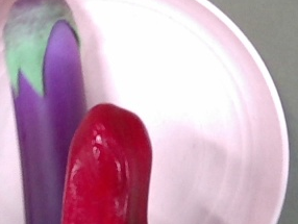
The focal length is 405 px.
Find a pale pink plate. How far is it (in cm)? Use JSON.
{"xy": [215, 123], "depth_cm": 22.0}
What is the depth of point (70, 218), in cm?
12.3
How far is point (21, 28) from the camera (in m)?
0.181
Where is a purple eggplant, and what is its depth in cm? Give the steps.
Pixel: (47, 123)
Edges: (13, 105), (84, 98)
Size in pixels = √((84 − 13)² + (105 − 98)²) = 71 px
Real size ≈ 3.2 cm
Depth = focal length × real size / size in pixels = 405 × 3.2 / 71 = 18.3 cm
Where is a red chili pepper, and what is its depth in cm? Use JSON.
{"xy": [101, 196], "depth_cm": 12.0}
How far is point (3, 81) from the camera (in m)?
0.228
